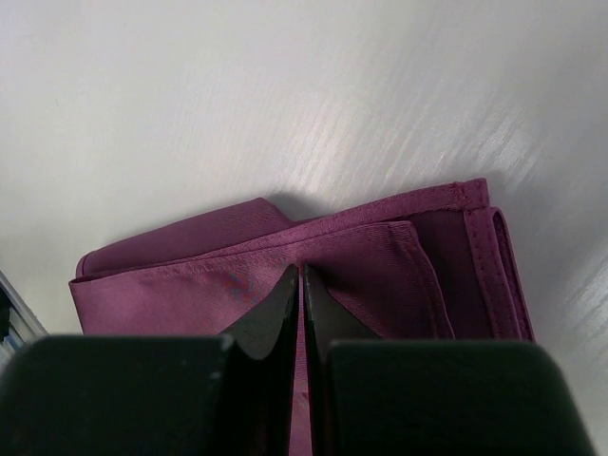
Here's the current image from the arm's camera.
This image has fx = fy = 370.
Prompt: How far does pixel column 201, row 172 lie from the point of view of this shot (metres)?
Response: 0.197

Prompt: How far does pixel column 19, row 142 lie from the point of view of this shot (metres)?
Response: 0.308

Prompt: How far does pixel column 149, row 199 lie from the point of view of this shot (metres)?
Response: 0.226

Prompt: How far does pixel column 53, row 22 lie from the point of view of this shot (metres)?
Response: 0.246

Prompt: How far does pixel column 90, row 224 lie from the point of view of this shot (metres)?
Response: 0.270

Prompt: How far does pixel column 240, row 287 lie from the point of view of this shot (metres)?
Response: 0.170

